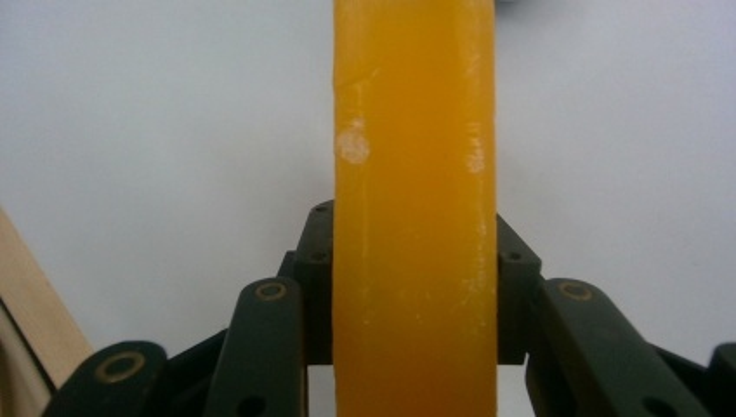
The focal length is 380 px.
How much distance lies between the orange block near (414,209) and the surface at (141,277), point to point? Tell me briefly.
Roughly 16.5 centimetres in a straight line.
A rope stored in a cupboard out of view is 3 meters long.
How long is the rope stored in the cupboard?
3 meters
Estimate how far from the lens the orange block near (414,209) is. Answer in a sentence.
Its depth is about 7.1 centimetres.
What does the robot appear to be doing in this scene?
Gripping an orange object
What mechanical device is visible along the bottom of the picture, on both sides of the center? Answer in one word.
Gripper
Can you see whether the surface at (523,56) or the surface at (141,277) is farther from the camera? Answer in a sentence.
The surface at (523,56) is the more distant one.
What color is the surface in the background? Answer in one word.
White
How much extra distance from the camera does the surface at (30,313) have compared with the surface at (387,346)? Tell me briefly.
About 10.4 centimetres further away.
